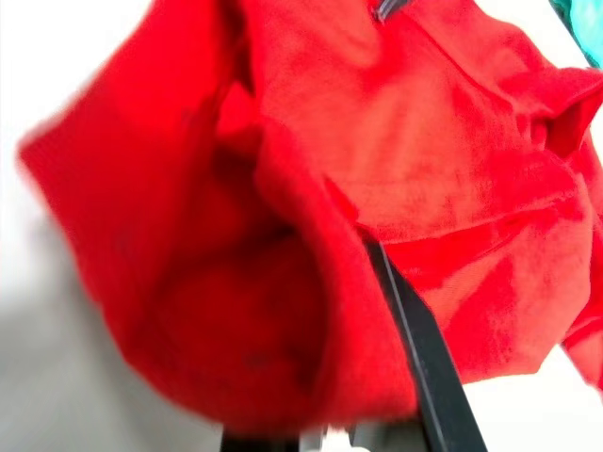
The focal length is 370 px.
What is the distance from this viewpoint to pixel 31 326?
91 millimetres

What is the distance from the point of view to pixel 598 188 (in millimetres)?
209

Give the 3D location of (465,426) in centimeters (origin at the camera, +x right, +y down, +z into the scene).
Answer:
(2.4, 3.0, 5.4)

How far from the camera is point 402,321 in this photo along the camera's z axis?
6.5cm

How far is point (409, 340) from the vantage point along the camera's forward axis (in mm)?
63

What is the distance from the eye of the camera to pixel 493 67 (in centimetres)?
18.9

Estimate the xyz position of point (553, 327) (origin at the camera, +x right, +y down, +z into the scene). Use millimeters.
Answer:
(95, 39, 137)

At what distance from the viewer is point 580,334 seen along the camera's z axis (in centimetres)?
17.1

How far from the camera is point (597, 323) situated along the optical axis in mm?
165

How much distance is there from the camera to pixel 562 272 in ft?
0.47

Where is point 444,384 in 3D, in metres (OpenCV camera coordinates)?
(0.023, 0.026, 0.059)

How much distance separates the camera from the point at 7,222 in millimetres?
92
